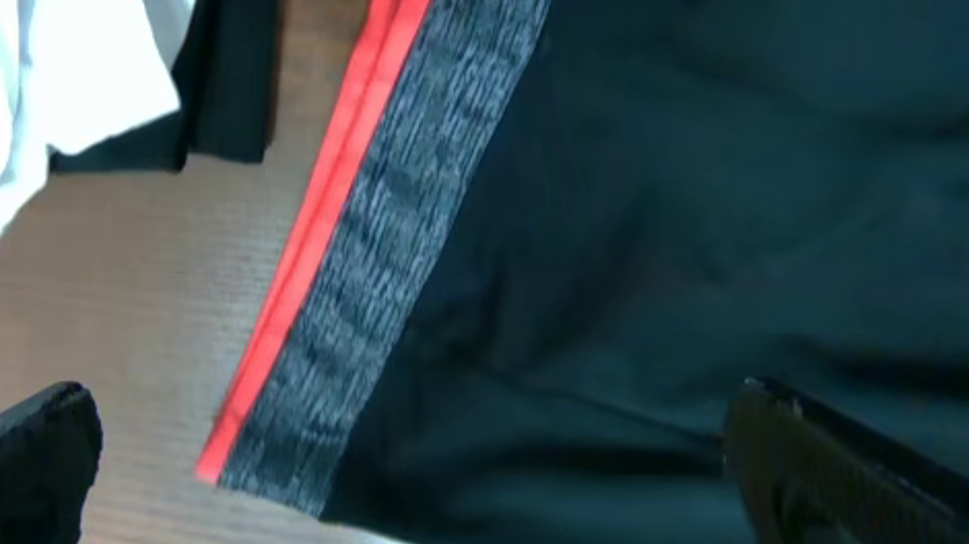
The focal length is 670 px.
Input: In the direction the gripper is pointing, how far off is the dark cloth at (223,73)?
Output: 13.0 centimetres
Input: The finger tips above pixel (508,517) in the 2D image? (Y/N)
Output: Y
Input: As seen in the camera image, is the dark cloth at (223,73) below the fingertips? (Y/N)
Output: N
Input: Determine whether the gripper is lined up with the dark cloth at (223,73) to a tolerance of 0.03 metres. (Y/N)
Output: N
